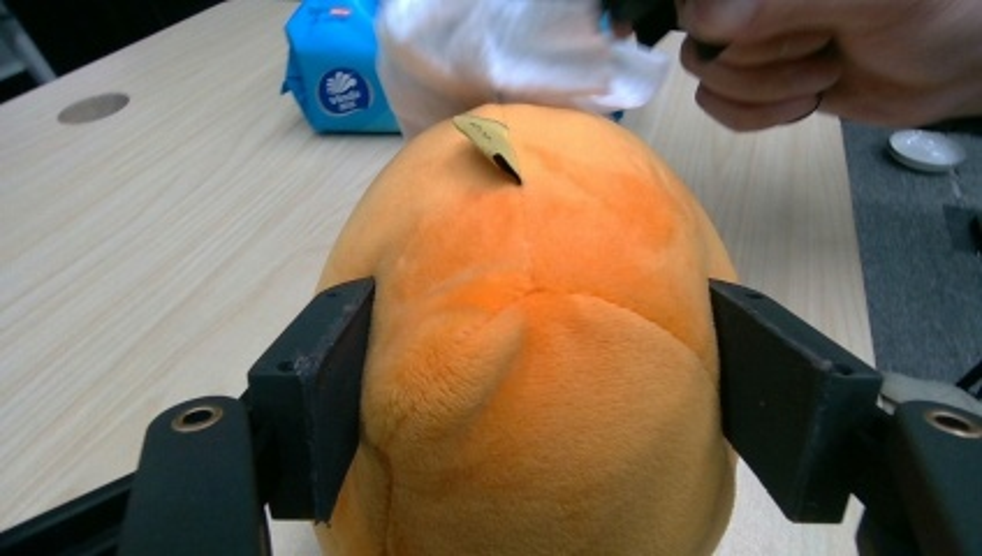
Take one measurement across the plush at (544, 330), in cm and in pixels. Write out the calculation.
Physical size ≈ 5.4 cm
Edge pixels: (371, 329), (711, 332)
Size in the image = √((711 - 371)² + (332 - 329)²) = 340 px
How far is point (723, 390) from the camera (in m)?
0.082
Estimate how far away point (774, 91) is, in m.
0.174
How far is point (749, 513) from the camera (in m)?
0.156
